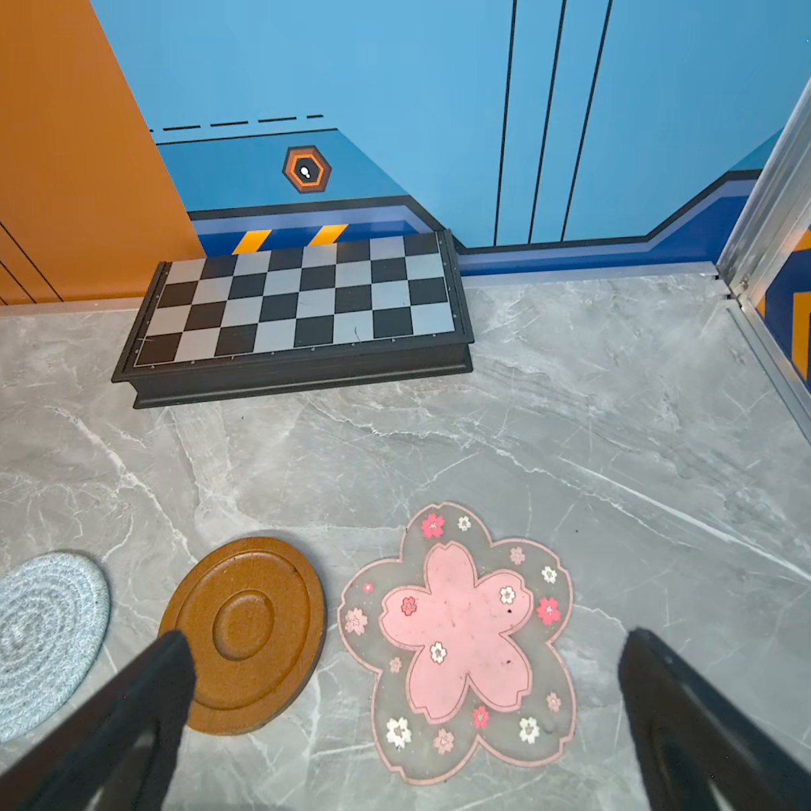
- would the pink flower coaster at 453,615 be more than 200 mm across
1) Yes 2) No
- 2
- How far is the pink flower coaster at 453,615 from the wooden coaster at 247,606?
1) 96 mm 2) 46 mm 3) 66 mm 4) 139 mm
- 4
